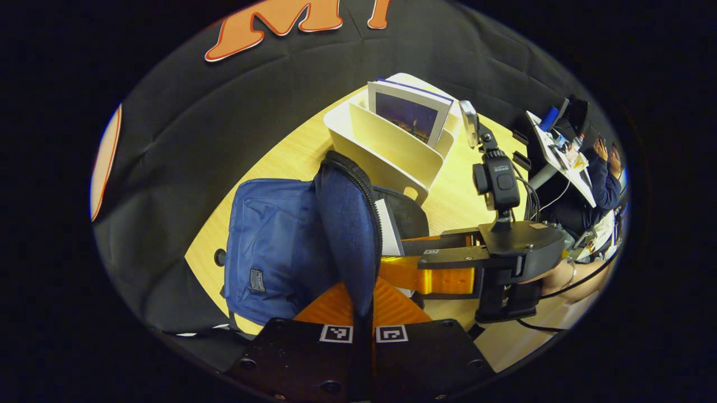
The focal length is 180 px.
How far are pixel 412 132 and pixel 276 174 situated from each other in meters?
0.36

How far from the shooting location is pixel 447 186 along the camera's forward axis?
1.315 feet

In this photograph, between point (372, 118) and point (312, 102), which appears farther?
point (312, 102)

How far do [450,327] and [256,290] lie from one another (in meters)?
0.34

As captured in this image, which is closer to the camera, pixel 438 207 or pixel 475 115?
pixel 475 115

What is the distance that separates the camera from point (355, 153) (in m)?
0.33

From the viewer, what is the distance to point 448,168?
41.9 centimetres

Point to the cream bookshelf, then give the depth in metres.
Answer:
[386, 148], 0.380 metres

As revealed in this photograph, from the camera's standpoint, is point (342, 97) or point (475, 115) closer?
point (475, 115)

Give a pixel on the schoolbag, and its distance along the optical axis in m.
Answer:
[280,240], 0.313 m

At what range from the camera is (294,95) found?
0.39 m

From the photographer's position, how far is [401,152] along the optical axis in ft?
1.18

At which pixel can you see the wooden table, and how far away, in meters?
(459,196), 0.388 meters

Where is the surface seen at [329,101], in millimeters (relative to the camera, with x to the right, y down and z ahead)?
(-98, -409, 517)

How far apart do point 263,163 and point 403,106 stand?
416 mm

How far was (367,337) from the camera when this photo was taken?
64 millimetres

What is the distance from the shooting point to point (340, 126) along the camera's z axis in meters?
0.36

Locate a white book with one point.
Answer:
[387, 226]

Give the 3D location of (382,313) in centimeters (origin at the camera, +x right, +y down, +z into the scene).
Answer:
(1.4, 7.0, 8.4)

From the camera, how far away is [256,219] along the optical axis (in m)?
0.33

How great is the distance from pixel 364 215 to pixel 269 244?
0.27 metres
